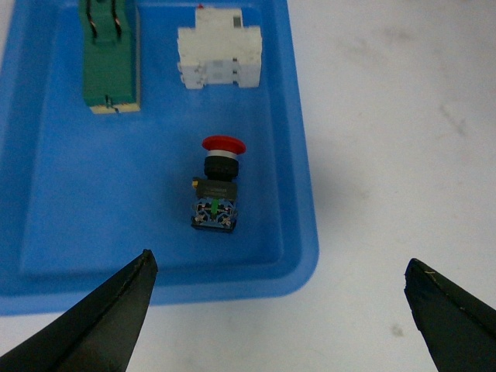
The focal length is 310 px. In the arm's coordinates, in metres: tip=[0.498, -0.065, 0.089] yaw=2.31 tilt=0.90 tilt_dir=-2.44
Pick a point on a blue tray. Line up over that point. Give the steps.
Blue tray: at (54, 218)
Going straight down, the gripper lands at: (246, 285)
Gap right in the image ≈ -0.160 m
Gap up in the image ≈ 0.053 m
Image right, in the arm's axes = (cos(yaw), sin(yaw)) = (cos(2.31), sin(2.31)) = (-0.674, 0.739)
Image up, in the arm's axes = (-sin(yaw), cos(yaw)) = (-0.739, -0.674)
Move = gap right · image right + gap up · image up = -0.160 · (-0.674, 0.739) + 0.053 · (-0.739, -0.674) = (0.069, -0.154) m
Goal = tip + move = (0.498, -0.065) + (0.069, -0.154) = (0.567, -0.219) m
Length of the move = √(0.069² + (-0.154)²) = 0.169 m
Lined up before moving (within 0.02 m)? 0.169 ≥ 0.02, so no
